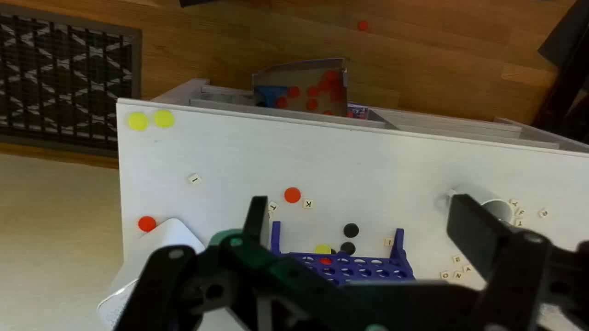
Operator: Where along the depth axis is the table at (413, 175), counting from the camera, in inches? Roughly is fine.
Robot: Approximately 26 in.
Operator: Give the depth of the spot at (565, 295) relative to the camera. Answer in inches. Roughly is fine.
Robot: I'd say 4 in.
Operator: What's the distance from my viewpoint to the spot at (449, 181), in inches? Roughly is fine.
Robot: About 27 in.
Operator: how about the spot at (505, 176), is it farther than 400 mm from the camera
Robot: Yes
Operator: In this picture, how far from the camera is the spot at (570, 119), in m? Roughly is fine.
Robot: About 1.33 m.
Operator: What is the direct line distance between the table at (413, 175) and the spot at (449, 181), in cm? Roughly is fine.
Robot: approx 8 cm
